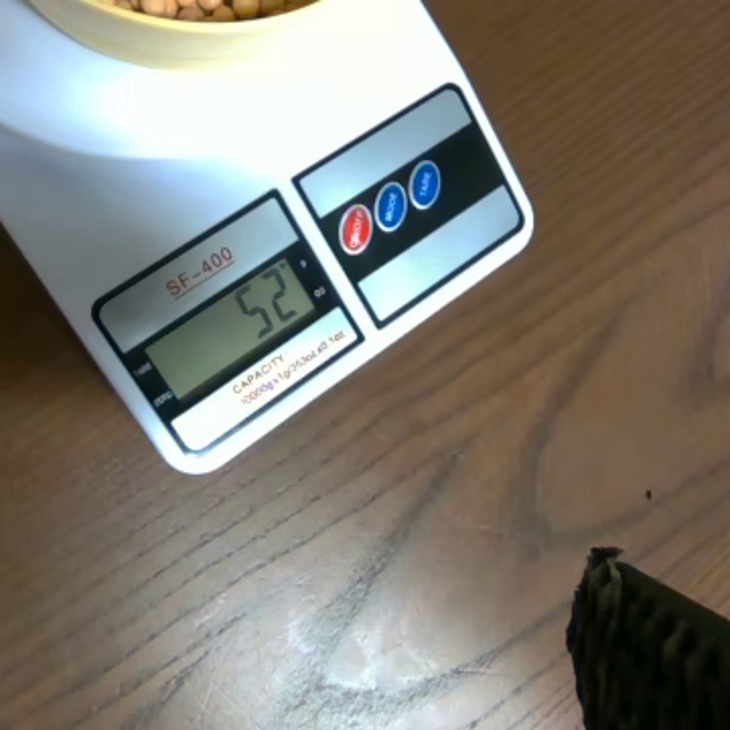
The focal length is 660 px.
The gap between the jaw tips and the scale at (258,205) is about 13cm.
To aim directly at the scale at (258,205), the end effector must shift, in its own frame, up.
